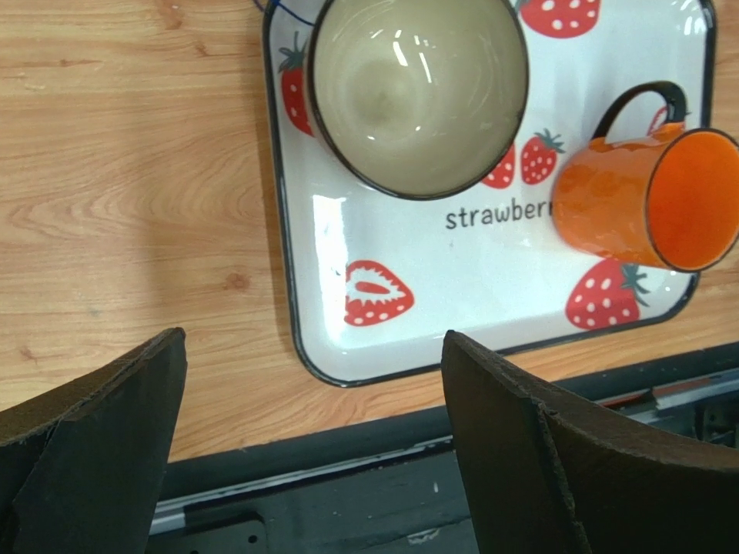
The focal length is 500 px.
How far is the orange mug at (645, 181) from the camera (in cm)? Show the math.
Physical size ≈ 11.3 cm
Opposite edges: (592, 141), (732, 246)
Apparent size = sqrt((732 - 592)^2 + (246 - 141)^2) = 175 px
Depth = focal length * physical size / apparent size = 500 * 11.3 / 175 = 32.3 cm
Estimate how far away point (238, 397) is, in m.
0.34
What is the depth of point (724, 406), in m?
0.47
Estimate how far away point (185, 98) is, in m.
0.30
